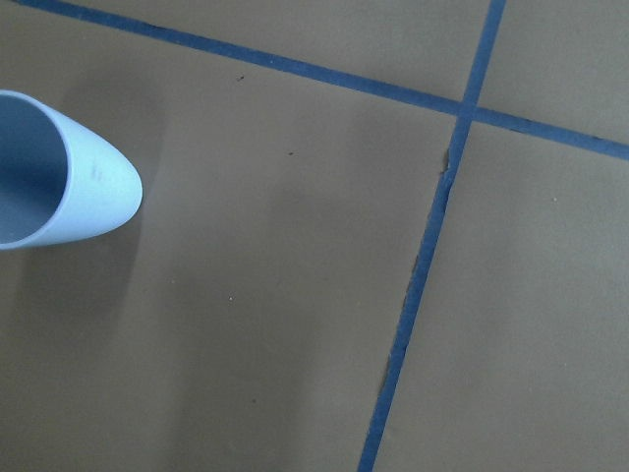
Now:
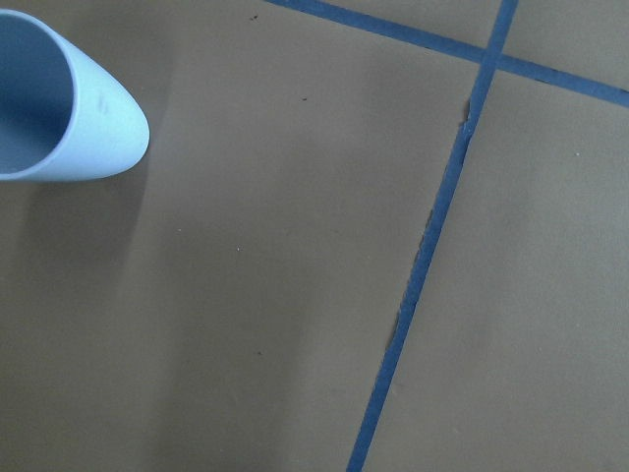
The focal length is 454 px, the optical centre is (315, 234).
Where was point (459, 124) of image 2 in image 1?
[439, 173]
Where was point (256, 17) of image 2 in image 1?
[242, 77]
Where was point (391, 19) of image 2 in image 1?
[371, 76]
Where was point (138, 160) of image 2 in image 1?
[131, 216]
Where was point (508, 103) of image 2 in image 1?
[486, 152]
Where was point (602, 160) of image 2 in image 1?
[579, 204]
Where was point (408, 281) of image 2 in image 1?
[397, 326]
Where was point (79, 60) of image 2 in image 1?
[72, 133]
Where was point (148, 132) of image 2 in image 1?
[141, 188]
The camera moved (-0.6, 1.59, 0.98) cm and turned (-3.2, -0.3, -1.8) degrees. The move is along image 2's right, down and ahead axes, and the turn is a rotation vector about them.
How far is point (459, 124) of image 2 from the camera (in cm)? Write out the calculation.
In image 1: (439, 173)
Lens distortion: small
With the camera's turn undone = (439, 173) rotated by (3.2, 0.3, 1.8) degrees = (445, 151)
Disparity in y = 151 − 124 = 27 px
Pixels from centre = 151 − 234 = -83 px
Depth = (focal length × move down − pixels from centre × move ahead) / disparity = (454 × 1.59 − (-83) × 0.98) / 27 = (721.86 − (-81.34)) / 27 = 803.2 / 27 = 29.7 cm
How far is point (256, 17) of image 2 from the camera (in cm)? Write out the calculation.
In image 1: (242, 77)
Lens distortion: small
With the camera's turn undone = (242, 77) rotated by (3.2, 0.3, 1.8) degrees = (248, 46)
Disparity in y = 46 − 17 = 29 px
Pixels from centre = 46 − 234 = -188 px
Depth = (focal length × move down − pixels from centre × move ahead) / disparity = (454 × 1.59 − (-188) × 0.98) / 29 = (721.86 − (-184.24)) / 29 = 906.1 / 29 = 31.2 cm
